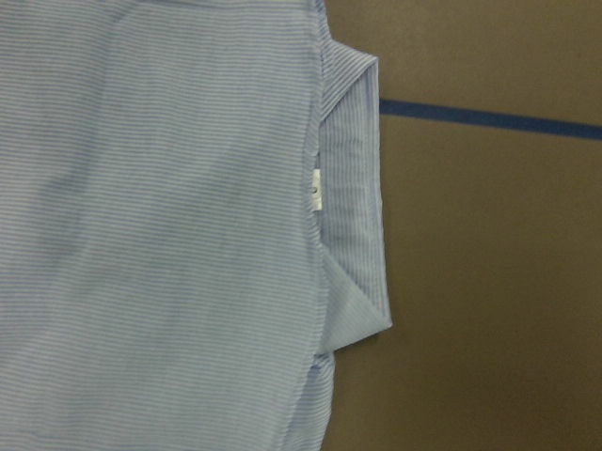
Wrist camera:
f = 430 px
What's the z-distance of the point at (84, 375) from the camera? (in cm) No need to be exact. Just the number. 23
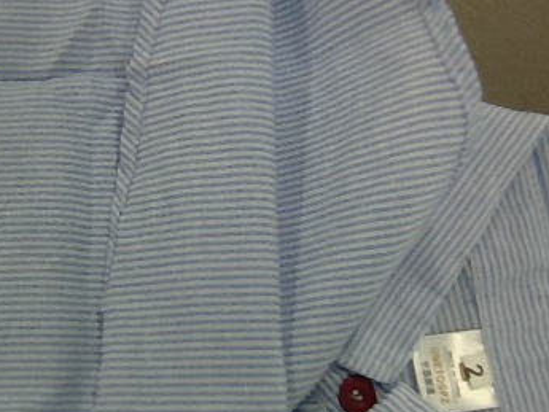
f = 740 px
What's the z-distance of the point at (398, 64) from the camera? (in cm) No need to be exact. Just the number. 24
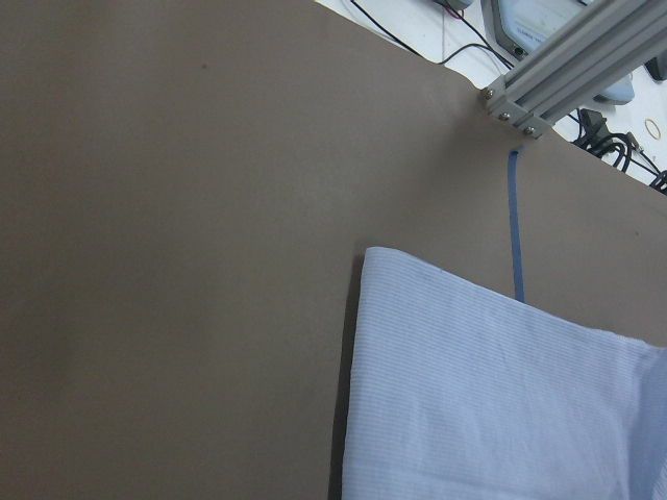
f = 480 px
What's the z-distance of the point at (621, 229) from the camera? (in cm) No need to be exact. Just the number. 49
